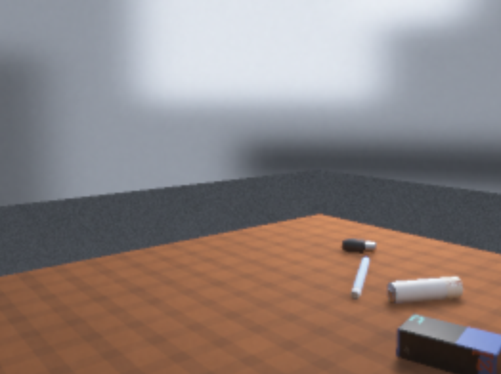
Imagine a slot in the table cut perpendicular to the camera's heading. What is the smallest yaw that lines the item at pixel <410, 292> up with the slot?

12 deg.

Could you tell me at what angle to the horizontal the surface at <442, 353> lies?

90 deg.

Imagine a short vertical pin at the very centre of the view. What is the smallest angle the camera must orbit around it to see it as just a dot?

81 deg.

